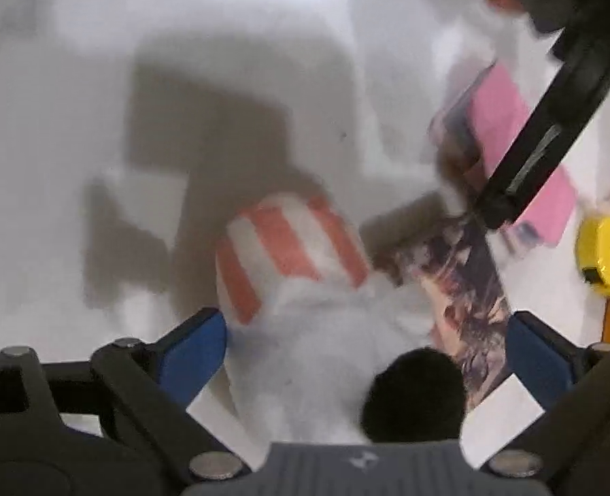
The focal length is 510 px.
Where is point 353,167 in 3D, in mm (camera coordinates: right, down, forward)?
(24, -39, 246)

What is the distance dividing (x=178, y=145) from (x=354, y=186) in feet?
0.286

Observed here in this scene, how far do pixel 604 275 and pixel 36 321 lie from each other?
0.344m

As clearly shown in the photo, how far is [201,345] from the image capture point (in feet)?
0.395

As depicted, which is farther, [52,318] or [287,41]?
[287,41]

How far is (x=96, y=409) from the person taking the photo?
89 millimetres

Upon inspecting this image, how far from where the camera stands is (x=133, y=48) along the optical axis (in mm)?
203

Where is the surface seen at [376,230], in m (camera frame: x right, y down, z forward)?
(0.035, -0.009, 0.249)

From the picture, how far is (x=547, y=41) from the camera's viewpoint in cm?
34.2

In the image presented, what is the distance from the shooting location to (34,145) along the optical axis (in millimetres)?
183

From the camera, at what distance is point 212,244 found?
212mm

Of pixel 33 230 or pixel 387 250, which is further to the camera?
pixel 387 250

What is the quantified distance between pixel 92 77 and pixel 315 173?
0.110m

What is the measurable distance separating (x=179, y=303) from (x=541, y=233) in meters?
0.205

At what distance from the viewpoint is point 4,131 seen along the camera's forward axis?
0.177m

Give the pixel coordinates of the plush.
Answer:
(309, 309)

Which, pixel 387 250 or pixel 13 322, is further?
pixel 387 250

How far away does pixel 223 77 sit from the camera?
0.219m
